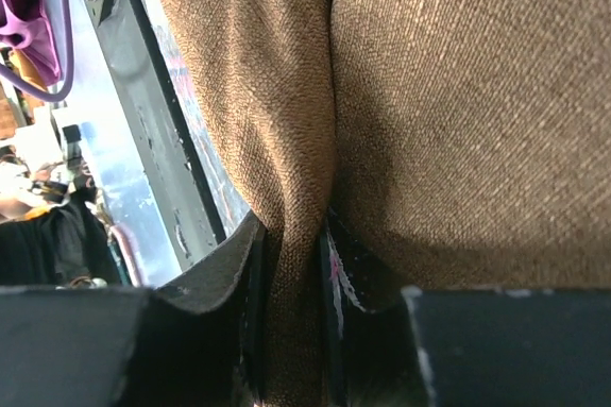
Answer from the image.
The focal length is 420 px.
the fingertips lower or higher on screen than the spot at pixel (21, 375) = higher
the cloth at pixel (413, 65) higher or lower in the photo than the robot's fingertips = higher
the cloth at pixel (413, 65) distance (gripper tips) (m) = 0.074
